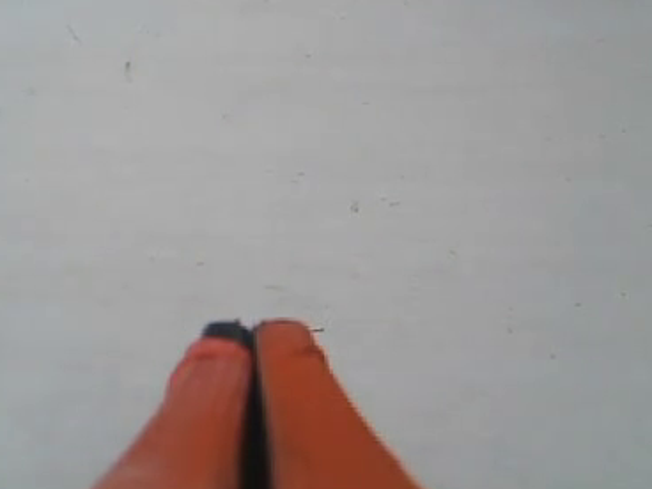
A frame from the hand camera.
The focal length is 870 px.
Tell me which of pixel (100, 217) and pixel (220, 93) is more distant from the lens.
pixel (220, 93)
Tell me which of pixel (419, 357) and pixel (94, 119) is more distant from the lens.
pixel (94, 119)
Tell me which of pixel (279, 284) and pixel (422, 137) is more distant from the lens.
pixel (422, 137)
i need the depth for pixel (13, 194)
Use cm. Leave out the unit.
41.8
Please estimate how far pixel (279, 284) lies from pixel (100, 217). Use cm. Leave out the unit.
9.6
